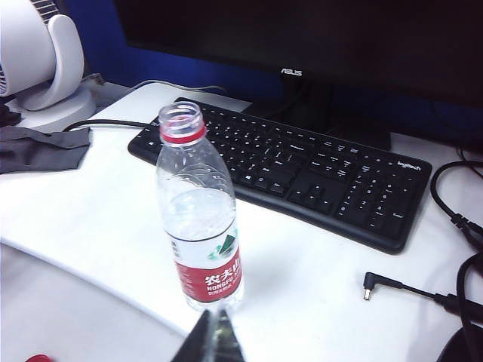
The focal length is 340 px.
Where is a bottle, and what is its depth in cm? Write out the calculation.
Pixel: (195, 188)
Endpoints: (161, 213), (235, 199)
Span in pixels = √((235 − 161)² + (213 − 199)²) = 75 px
Real span ≈ 5.9 cm
Depth = focal length × real span / span in pixels = 340 × 5.9 / 75 = 26.7 cm
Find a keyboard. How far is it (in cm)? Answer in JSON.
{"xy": [359, 191], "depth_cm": 44.3}
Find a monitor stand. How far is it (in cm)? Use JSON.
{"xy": [304, 107], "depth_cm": 53.0}
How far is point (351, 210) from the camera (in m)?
0.425
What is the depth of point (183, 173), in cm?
24.4
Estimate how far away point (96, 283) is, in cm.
40.4
